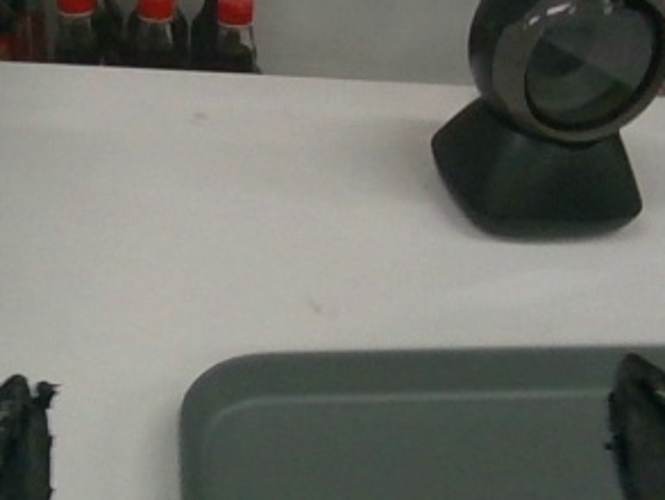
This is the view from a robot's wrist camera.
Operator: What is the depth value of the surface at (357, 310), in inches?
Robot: Approximately 16.1 in.
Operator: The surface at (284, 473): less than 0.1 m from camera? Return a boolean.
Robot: False
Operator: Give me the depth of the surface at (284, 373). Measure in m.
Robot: Approximately 0.348 m.
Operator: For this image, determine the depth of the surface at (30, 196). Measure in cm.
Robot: Approximately 45.0 cm.
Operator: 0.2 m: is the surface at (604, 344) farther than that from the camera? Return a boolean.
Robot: True
